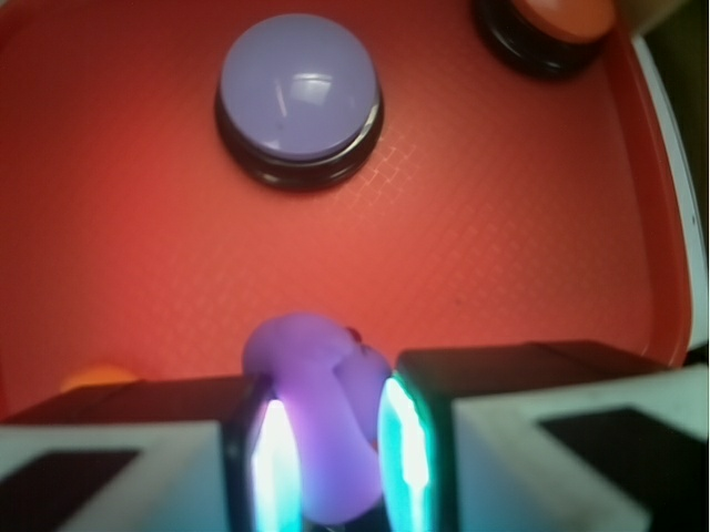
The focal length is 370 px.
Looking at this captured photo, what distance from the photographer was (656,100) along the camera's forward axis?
0.730 feet

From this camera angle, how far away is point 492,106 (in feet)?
0.69

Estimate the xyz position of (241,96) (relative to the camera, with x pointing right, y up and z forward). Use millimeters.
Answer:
(-43, 78, 161)

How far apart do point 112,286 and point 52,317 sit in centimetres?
3.7

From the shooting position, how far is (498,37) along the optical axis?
0.20 m

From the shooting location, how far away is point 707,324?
8.61 inches

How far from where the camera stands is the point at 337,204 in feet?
0.65

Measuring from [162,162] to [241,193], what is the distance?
0.149 feet

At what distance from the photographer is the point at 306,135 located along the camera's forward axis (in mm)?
164

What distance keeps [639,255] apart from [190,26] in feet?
0.98

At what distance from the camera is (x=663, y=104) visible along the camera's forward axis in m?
0.22

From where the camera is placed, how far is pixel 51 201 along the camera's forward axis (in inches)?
7.32

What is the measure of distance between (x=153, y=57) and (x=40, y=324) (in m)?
0.16

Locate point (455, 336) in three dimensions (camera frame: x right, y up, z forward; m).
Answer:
(0.065, -0.036, 0.199)

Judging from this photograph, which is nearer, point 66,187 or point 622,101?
point 66,187

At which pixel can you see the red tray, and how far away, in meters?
(132, 254), 0.188 meters

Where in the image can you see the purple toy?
(321,399)
